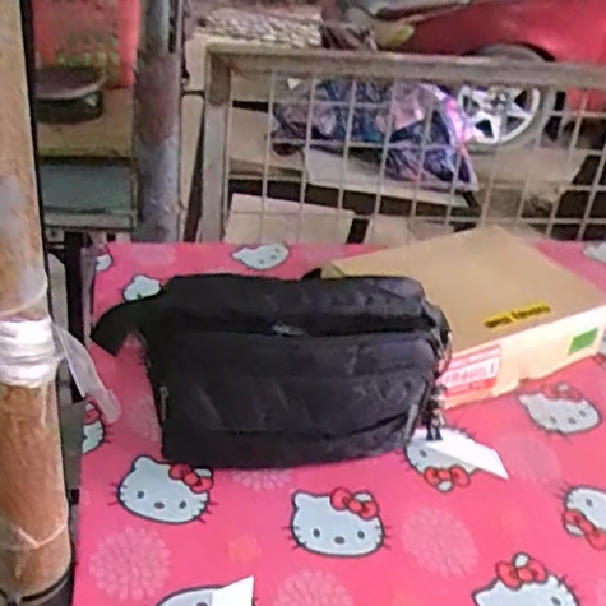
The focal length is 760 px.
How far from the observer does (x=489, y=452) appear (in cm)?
74.9

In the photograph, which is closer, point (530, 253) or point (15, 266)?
point (15, 266)

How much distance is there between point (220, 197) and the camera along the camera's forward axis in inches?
42.58

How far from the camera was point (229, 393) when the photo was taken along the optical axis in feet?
2.08

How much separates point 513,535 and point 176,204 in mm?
622

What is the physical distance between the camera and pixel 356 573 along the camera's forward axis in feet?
2.03

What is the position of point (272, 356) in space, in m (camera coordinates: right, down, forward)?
(-0.026, 0.044, 0.633)

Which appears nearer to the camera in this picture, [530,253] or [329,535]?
[329,535]

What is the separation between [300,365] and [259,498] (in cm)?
13.4

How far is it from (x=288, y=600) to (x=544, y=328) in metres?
0.41

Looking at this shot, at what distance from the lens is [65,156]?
1.42m

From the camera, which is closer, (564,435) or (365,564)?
(365,564)

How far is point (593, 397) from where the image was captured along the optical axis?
841mm

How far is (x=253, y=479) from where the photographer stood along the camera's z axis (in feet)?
2.27

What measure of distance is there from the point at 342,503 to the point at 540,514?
18.0 centimetres

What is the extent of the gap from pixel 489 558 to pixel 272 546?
182 mm

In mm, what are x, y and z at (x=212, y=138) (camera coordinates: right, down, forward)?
(-127, -231, 1070)

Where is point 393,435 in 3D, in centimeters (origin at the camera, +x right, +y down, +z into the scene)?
(8.2, 12.0, 69.5)

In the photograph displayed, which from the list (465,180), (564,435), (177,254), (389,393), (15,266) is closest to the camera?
(15,266)

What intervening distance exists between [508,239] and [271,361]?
0.43 meters

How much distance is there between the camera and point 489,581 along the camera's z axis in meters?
0.63

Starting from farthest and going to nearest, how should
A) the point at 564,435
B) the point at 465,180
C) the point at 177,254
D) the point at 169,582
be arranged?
the point at 465,180 → the point at 177,254 → the point at 564,435 → the point at 169,582

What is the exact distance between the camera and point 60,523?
1.775 feet
